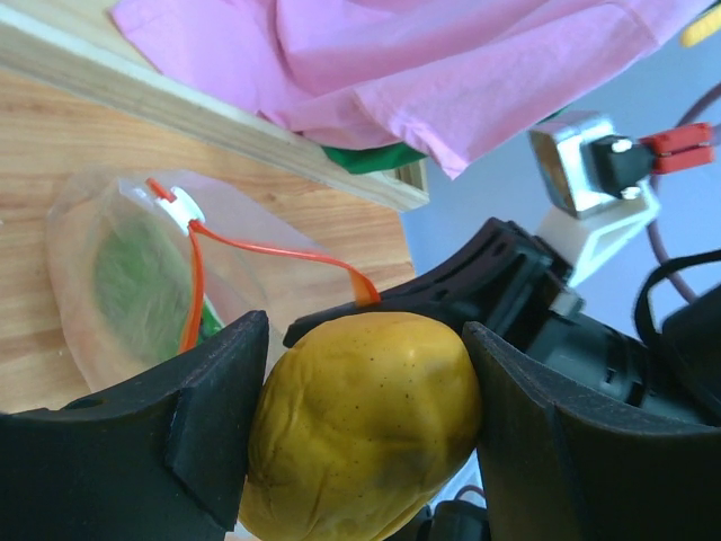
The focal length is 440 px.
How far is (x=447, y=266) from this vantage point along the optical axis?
0.214 metres

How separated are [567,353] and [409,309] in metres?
0.072

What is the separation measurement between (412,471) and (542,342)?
0.097m

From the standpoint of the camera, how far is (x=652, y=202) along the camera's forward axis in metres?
0.177

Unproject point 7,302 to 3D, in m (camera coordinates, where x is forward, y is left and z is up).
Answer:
(0.293, 0.243, -0.019)

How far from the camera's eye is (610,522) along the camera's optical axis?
0.203 ft

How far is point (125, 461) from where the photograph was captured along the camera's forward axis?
61 mm

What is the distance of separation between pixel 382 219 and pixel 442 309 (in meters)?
0.492

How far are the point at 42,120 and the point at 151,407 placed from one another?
0.368 metres

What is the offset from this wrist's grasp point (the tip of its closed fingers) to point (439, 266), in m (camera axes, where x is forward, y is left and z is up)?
(0.071, -0.037, 0.022)

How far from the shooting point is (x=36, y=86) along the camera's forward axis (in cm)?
33.6

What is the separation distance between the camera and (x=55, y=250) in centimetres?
31.7

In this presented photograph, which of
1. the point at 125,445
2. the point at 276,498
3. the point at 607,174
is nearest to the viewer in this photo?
the point at 125,445

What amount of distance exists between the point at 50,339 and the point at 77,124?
0.573 feet

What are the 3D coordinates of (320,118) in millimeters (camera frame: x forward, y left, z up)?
(446, 48, 158)

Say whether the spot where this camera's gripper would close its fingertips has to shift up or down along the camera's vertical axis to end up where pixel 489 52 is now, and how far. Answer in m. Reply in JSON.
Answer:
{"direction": "up", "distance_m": 0.180}

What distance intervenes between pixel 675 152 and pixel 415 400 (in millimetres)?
148

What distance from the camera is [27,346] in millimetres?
295

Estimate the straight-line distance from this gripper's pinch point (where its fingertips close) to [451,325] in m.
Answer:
0.060

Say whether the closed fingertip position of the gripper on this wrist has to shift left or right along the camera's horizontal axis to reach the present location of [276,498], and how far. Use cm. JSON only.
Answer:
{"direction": "left", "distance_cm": 2.1}

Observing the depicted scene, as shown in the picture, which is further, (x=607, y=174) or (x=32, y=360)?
(x=32, y=360)

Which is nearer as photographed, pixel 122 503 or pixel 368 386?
pixel 122 503

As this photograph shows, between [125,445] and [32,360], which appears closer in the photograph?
[125,445]

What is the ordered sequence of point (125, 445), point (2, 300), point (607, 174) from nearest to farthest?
1. point (125, 445)
2. point (607, 174)
3. point (2, 300)

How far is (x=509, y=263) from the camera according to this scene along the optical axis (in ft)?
0.605

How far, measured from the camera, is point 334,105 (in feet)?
1.413

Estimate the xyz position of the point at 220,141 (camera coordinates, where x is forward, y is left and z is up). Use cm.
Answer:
(45.1, 15.1, 13.7)
